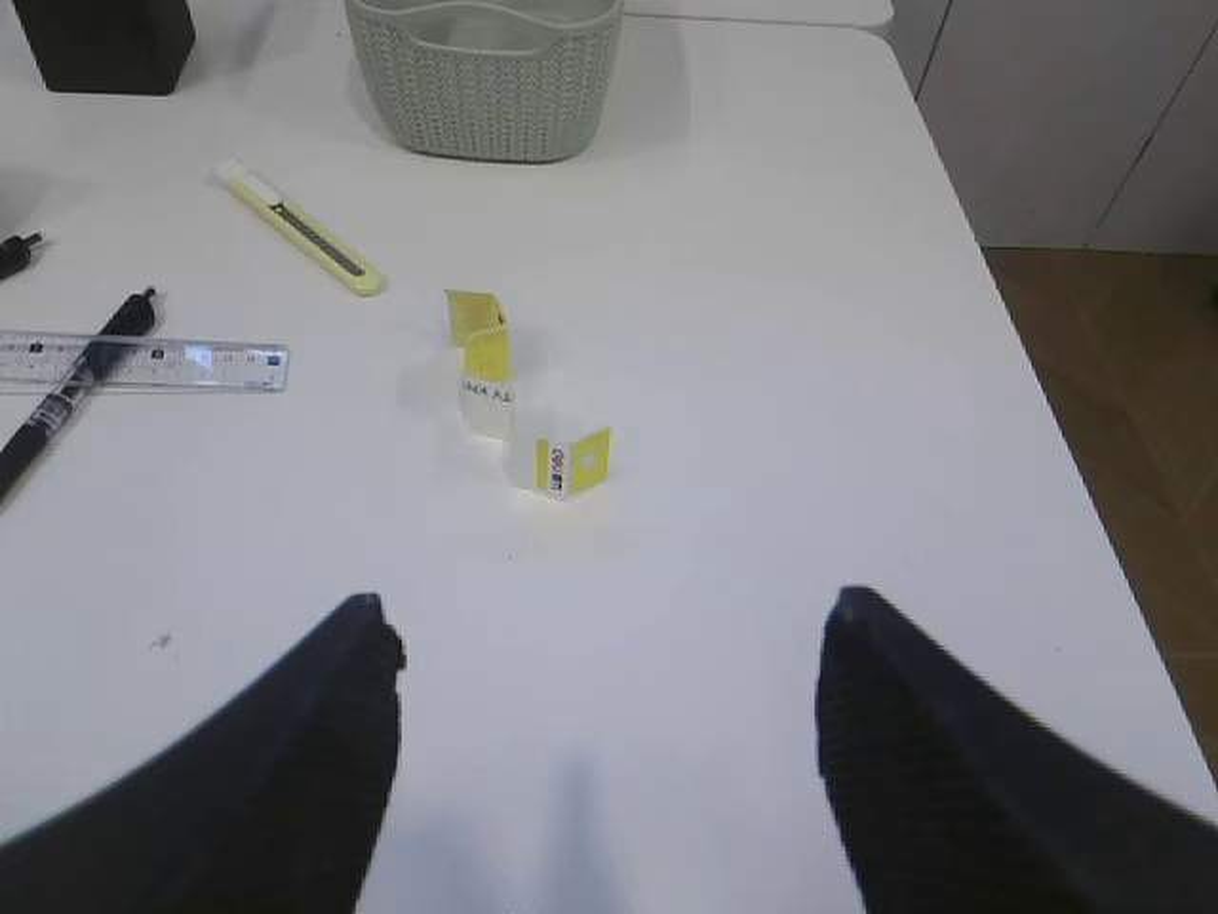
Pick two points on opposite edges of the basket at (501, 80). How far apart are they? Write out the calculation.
Actual size ≈ 13.6 cm
Edge pixels: (366, 81), (608, 81)
Size in pixels = 608 − 366 = 242 px
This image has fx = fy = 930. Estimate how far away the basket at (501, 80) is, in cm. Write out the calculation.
Depth = focal length × actual size ÷ size in pixels = 930 × 13.6 ÷ 242 = 52.3 cm
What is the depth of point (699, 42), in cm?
66.1
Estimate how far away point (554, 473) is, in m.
0.397
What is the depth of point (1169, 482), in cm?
134.8
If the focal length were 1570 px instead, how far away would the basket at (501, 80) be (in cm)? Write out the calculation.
Depth = focal length × actual size ÷ size in pixels = 1570 × 13.6 ÷ 242 = 88.2 cm
